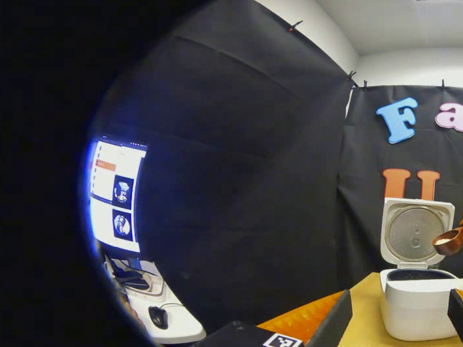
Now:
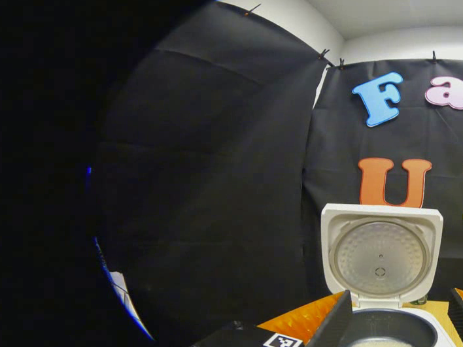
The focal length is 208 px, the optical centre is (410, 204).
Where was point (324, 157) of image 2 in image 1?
[354, 166]
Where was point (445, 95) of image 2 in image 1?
[451, 119]
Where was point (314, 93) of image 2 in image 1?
[344, 110]
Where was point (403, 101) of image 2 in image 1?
[417, 123]
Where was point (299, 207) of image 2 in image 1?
[334, 206]
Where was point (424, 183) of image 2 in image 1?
[434, 189]
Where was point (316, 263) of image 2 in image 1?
[346, 255]
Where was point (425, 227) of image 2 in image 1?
[445, 213]
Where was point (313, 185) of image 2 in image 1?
[345, 188]
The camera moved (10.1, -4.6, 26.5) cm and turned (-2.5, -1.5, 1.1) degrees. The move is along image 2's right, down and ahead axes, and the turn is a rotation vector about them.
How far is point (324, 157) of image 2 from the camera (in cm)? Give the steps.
In image 1: (354, 166)
Lens distortion: too large to triangulate
Depth ~ 90.2 cm
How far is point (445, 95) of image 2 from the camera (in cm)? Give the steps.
In image 1: (451, 119)
Lens distortion: too large to triangulate
Depth ~ 88.6 cm
